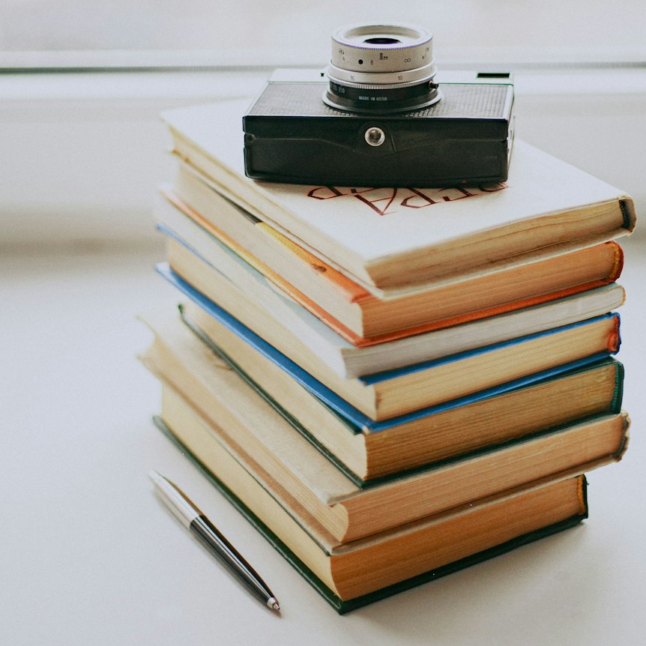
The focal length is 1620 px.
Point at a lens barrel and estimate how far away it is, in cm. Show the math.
Position in the image: (381, 69)
Opposite edges: (326, 71), (436, 69)
Apparent size = √((436 - 326)² + (71 - 69)²) = 110 px
Real size ≈ 4.4 cm
Depth = focal length × real size / apparent size = 1620 × 4.4 / 110 = 64.8 cm
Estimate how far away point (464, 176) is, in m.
0.637
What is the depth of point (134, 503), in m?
0.680
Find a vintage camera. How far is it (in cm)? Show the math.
Position in the image: (380, 117)
Opposite edges: (243, 121), (510, 115)
Apparent size = √((510 - 243)² + (121 - 115)²) = 267 px
Real size ≈ 10.6 cm
Depth = focal length × real size / apparent size = 1620 × 10.6 / 267 = 64.3 cm
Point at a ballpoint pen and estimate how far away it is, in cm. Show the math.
Position in the image: (213, 539)
Opposite edges: (150, 472), (280, 611)
Apparent size = √((280 - 150)² + (611 - 472)²) = 190 px
Real size ≈ 7.7 cm
Depth = focal length × real size / apparent size = 1620 × 7.7 / 190 = 65.7 cm
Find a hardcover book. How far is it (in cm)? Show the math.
Position in the image: (441, 420)
Opposite edges: (174, 375), (619, 402)
Apparent size = √((619 - 174)² + (402 - 375)²) = 446 px
Real size ≈ 17.3 cm
Depth = focal length × real size / apparent size = 1620 × 17.3 / 446 = 62.8 cm
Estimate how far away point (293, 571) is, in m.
0.640
